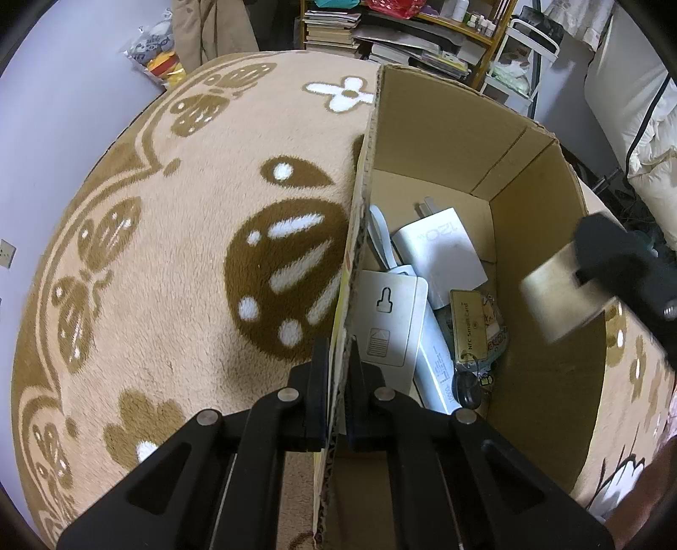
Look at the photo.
**i need the depth for the long white bar at pixel (436, 364)
Answer in cm. Format: JSON**
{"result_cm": 15.3}

**i need the depth for the dark key at pixel (466, 387)
Answer in cm. Format: JSON**
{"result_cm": 14.4}

**i need the depth for the cardboard box at pixel (427, 123)
Answer in cm. Format: JSON**
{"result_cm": 15.6}

**i need the depth for point (144, 143)
Answer in cm. Format: JSON**
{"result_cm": 24.1}

**i need the depth for point (383, 323)
Answer in cm. Format: JSON**
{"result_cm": 15.0}

**i need the depth for point (520, 406)
Answer in cm. Format: JSON**
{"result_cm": 13.8}

**Estimate how far from the lens point (499, 202) is. Answer in cm. Format: JSON**
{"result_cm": 20.7}

